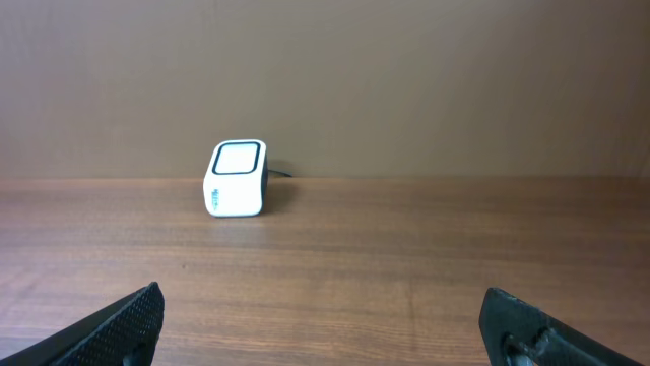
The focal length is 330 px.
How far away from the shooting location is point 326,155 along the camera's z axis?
631 mm

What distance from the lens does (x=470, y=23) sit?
51.4 cm

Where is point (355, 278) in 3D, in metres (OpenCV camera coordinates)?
(0.040, 0.112, 0.383)

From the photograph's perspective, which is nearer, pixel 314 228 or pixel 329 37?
pixel 314 228

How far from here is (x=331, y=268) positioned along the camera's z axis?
1.312 feet

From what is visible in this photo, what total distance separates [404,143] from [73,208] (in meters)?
0.598

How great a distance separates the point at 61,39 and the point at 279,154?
1.422 feet

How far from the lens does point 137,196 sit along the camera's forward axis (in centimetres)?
60.5

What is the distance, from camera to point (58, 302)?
14.39 inches

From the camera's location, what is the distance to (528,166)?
0.605 meters

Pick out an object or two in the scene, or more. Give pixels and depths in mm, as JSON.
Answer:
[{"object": "scanner", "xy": [237, 178], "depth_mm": 506}]

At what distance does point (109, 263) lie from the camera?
0.425 metres

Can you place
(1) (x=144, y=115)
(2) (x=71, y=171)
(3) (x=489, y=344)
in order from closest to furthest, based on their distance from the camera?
(3) (x=489, y=344) < (1) (x=144, y=115) < (2) (x=71, y=171)

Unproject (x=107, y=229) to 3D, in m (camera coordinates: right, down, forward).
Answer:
(-0.332, 0.073, 0.505)

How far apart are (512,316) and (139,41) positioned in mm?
669

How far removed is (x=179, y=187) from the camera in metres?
0.635

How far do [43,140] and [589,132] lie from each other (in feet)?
3.427
